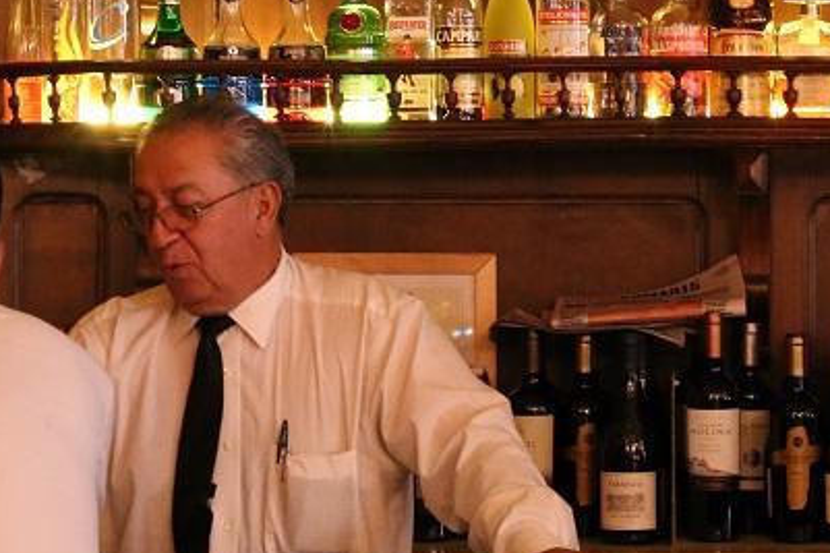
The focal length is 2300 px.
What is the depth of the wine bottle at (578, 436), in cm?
368.6
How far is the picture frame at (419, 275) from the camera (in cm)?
375.0
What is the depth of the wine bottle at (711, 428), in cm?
360.5
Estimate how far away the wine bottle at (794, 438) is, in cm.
363.5
